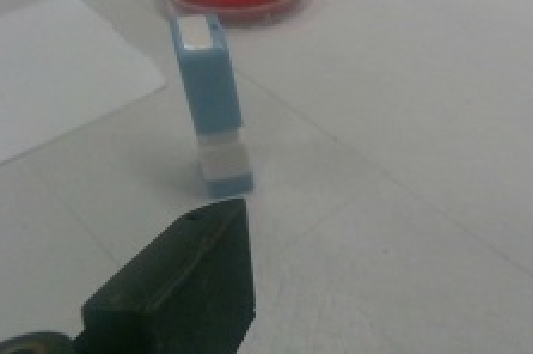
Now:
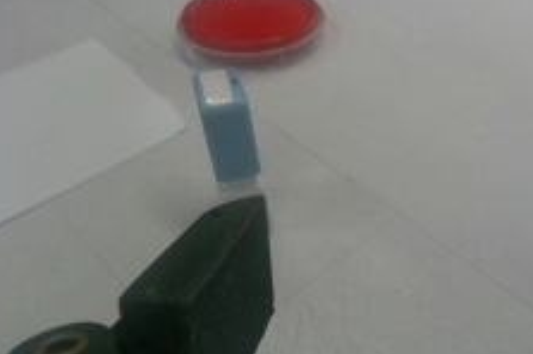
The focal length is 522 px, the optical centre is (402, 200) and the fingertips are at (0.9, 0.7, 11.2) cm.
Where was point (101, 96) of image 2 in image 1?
[77, 51]
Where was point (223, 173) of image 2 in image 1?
[203, 125]
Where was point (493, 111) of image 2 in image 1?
[486, 74]
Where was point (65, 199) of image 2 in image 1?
[39, 154]
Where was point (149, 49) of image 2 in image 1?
[128, 3]
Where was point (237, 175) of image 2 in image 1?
[218, 128]
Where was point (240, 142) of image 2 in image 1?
[220, 91]
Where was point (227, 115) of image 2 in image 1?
[206, 61]
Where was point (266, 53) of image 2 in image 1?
[250, 10]
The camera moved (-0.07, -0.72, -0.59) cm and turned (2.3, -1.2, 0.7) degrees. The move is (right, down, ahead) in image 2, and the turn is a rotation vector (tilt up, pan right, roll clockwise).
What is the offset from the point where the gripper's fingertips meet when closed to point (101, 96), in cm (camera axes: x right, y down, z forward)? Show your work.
In image 1: (77, 51)
Lens distortion: small
Corrected for the turn = (77, 51) rotated by (-2.3, 1.2, -0.7) degrees = (94, 79)
Parallax in y = 79 - 96 = -17 px
Pixels from centre = 79 - 200 = -121 px
Depth = (focal length · move down - pixels from centre · move ahead) / parallax = (522 · (-0.72) - (-121) · (-0.59)) / (-17) = (-375.84 - 71.39) / (-17) = -447.23 / (-17) = 26.3 cm
Right of the camera = (x - centre x) · depth / focal length = (101 - 402) · 26.3 / 522 = -15.2 cm
Down from the camera = (y - centre y) · depth / focal length = (96 - 200) · 26.3 / 522 = -5.2 cm
From the fingertips = (right, down, depth) - fingertips = (-15.2, -5.2, 26.3) - (0.9, 0.7, 11.2) = (-16.1, -5.9, 15.1) cm
Between the fingers? no
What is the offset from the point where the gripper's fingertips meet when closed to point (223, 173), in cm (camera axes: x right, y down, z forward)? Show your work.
In image 1: (203, 125)
Lens distortion: small
Corrected for the turn = (203, 125) rotated by (-2.3, 1.2, -0.7) degrees = (216, 149)
Parallax in y = 149 - 173 = -24 px
Pixels from centre = 149 - 200 = -51 px
Depth = (focal length · move down - pixels from centre · move ahead) / parallax = (522 · (-0.72) - (-51) · (-0.59)) / (-24) = (-375.84 - 30.09) / (-24) = -405.93 / (-24) = 16.9 cm
Right of the camera = (x - centre x) · depth / focal length = (223 - 402) · 16.9 / 522 = -5.8 cm
Down from the camera = (y - centre y) · depth / focal length = (173 - 200) · 16.9 / 522 = -0.9 cm
From the fingertips = (right, down, depth) - fingertips = (-5.8, -0.9, 16.9) - (0.9, 0.7, 11.2) = (-6.7, -1.6, 5.7) cm
Between the fingers? no
